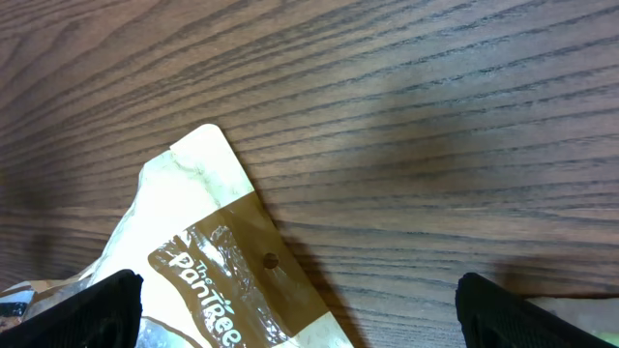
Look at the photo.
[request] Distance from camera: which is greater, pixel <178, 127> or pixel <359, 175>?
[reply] pixel <178, 127>
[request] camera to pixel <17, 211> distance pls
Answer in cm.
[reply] 23.8
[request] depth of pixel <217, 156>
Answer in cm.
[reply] 16.5
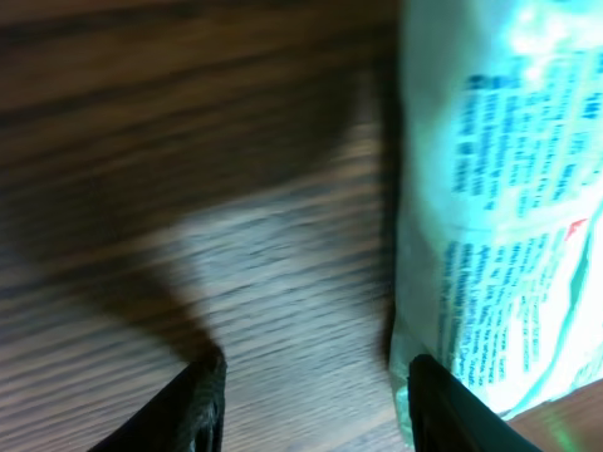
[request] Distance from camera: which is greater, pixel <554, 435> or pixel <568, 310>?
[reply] pixel <554, 435>
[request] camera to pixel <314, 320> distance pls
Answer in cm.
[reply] 9.9
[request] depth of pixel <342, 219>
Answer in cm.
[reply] 8.3
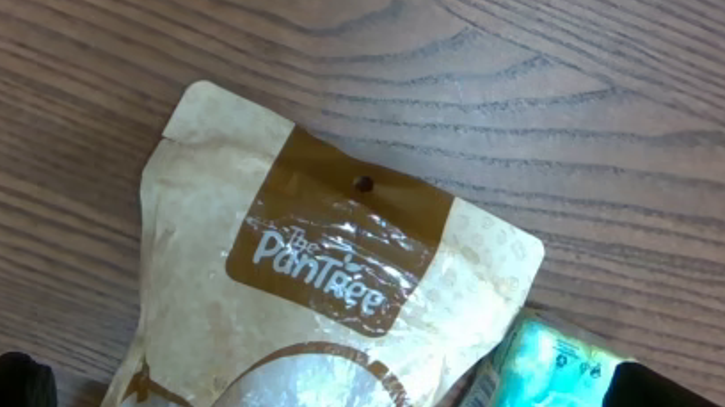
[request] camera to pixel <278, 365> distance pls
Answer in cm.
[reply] 22.0
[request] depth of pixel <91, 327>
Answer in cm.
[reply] 23.6
